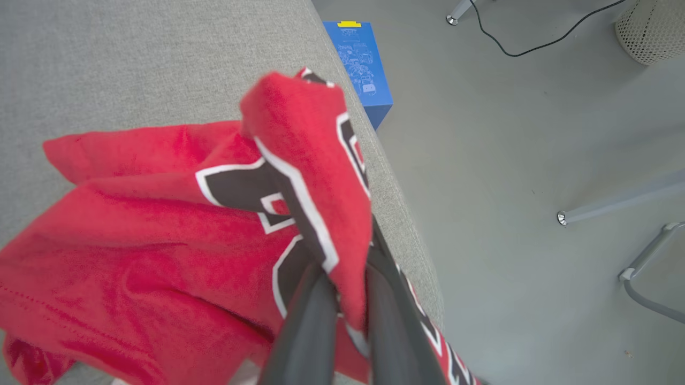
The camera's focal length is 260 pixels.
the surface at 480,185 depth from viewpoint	797 mm
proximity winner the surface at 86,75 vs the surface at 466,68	the surface at 86,75
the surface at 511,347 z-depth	679 mm
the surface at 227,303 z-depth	127 mm
